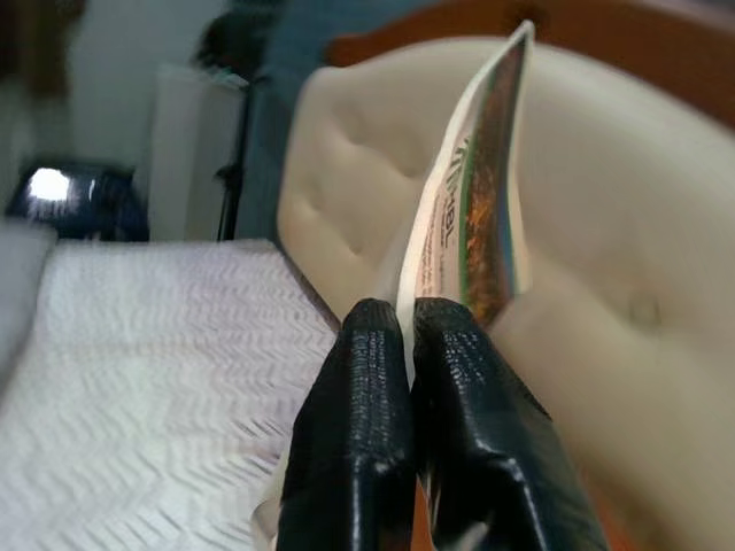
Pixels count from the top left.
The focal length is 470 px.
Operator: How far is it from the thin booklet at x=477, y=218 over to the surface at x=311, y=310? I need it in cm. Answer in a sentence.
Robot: The distance from the thin booklet at x=477, y=218 to the surface at x=311, y=310 is 69 cm.
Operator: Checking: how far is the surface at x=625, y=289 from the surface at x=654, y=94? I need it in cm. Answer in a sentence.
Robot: The distance from the surface at x=625, y=289 to the surface at x=654, y=94 is 18 cm.
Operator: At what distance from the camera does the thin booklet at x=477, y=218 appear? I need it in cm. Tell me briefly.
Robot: The depth of the thin booklet at x=477, y=218 is 18 cm.
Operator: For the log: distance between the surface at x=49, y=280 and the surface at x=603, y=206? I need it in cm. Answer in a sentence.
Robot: The surface at x=49, y=280 and the surface at x=603, y=206 are 81 cm apart.
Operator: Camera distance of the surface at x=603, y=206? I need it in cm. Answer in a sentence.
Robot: As far as I can tell, the surface at x=603, y=206 is 41 cm from the camera.
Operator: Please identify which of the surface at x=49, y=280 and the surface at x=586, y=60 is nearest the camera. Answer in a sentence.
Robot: Of the two, the surface at x=49, y=280 and the surface at x=586, y=60, the one nearest the camera is the surface at x=586, y=60.
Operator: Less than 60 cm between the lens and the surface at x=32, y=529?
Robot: yes
